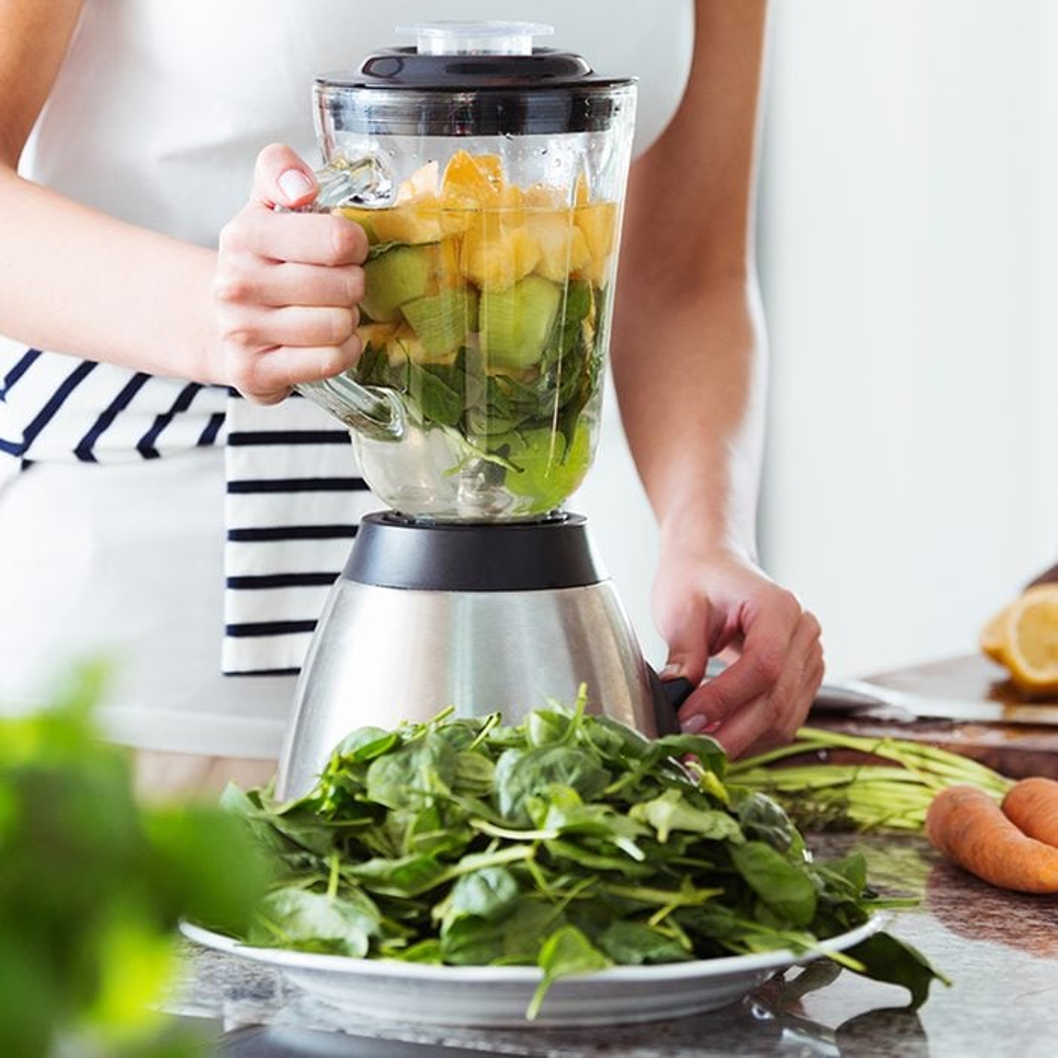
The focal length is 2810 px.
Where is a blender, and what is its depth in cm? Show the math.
Pixel: (470, 392)
Edge pixels: (458, 712), (488, 23)
Apparent size = sqrt((488 - 458)**2 + (712 - 23)**2) = 690 px
True size ~ 30.7 cm
Depth = focal length * true size / apparent size = 2810 * 30.7 / 690 = 125.0 cm
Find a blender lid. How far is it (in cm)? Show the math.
Pixel: (472, 85)
Edge pixels: (315, 85), (632, 85)
Apparent size = 632 - 315 = 317 px
True size ~ 14.0 cm
Depth = focal length * true size / apparent size = 2810 * 14.0 / 317 = 124.1 cm
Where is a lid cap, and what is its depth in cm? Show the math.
Pixel: (475, 37)
Edge pixels: (398, 32), (553, 30)
Apparent size = sqrt((553 - 398)**2 + (32 - 30)**2) = 155 px
True size ~ 6.9 cm
Depth = focal length * true size / apparent size = 2810 * 6.9 / 155 = 125.1 cm
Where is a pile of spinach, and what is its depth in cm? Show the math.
Pixel: (552, 854)
Edge pixels: (225, 800), (866, 884)
Apparent size = sqrt((866 - 225)**2 + (884 - 800)**2) = 646 px
True size ~ 25.3 cm
Depth = focal length * true size / apparent size = 2810 * 25.3 / 646 = 110.1 cm
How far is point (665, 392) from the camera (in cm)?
173.5
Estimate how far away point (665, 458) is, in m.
1.70
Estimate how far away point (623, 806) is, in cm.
111.3
